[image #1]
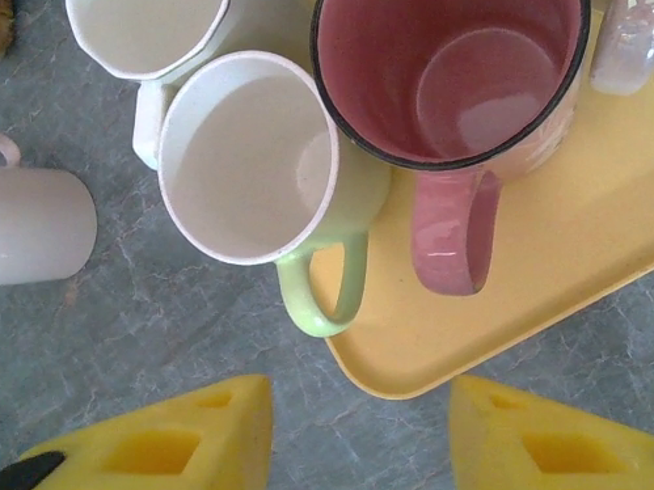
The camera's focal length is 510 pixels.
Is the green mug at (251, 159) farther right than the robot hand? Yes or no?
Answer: no
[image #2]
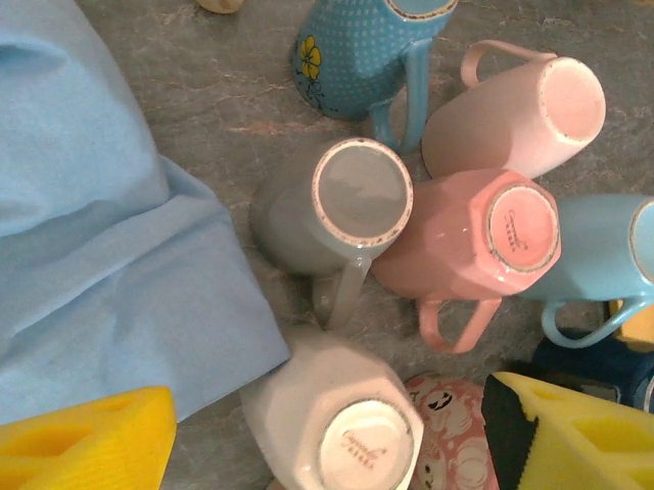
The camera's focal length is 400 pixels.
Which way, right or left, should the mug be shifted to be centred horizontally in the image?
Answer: left
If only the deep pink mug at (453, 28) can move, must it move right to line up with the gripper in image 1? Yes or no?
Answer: no
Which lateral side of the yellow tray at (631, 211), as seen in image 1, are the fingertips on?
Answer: left
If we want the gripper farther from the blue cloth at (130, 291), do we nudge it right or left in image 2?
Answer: right
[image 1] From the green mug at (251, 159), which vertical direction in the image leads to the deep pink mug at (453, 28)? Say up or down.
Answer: up
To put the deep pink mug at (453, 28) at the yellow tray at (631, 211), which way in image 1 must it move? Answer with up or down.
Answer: down
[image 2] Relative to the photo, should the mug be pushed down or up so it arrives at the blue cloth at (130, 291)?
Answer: down
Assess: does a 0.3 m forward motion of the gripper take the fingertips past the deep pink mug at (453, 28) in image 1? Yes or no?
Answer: yes
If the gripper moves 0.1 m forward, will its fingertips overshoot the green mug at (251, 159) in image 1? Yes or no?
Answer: no
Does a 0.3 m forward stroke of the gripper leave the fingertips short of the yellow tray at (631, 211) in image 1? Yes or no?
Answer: no
